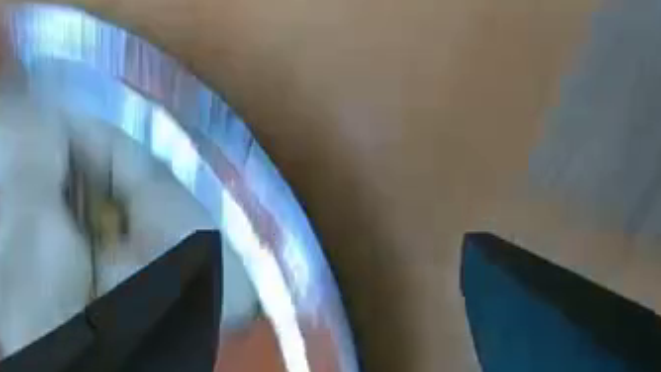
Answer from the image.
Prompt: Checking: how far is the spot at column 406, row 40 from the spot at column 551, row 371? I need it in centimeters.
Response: 9.0 centimeters

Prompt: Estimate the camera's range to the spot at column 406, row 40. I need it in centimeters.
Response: 15.1 centimeters

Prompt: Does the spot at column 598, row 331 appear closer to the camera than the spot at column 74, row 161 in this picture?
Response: yep

